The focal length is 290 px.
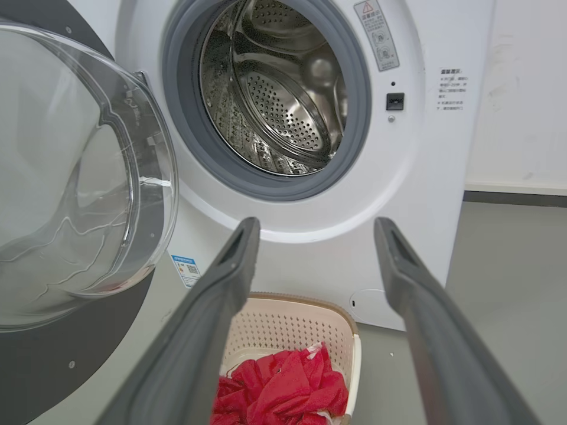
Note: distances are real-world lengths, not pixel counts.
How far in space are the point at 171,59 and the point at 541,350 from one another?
85.4 centimetres

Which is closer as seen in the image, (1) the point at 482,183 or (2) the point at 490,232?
(2) the point at 490,232

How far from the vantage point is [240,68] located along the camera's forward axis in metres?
0.834

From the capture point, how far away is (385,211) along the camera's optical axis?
440 millimetres

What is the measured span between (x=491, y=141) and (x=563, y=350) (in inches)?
23.64

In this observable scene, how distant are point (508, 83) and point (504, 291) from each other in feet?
1.860

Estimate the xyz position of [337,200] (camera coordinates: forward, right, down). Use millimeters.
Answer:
(486, 89, -20)

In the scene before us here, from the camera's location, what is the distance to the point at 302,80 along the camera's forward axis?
778 mm

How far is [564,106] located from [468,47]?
0.722 m

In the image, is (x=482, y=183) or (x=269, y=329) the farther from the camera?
(x=482, y=183)

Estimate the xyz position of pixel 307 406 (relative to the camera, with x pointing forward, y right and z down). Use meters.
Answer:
(0.433, 0.035, 0.289)

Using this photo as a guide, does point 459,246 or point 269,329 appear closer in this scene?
point 269,329

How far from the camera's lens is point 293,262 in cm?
58.4

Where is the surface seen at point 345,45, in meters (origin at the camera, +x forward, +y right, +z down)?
(0.358, 0.077, -0.209)

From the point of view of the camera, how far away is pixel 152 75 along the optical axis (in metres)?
0.499

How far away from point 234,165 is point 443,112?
0.379 metres

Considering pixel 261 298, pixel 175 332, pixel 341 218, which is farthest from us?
pixel 261 298

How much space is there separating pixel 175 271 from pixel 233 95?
0.540 m

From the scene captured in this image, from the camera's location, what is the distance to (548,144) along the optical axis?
0.779 metres

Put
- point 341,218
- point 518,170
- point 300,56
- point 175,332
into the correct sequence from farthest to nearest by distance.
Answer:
point 518,170 > point 300,56 > point 341,218 > point 175,332

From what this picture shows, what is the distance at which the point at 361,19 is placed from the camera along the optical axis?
0.337 meters

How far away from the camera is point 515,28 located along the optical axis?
26.73 inches

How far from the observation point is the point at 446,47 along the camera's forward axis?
302 mm
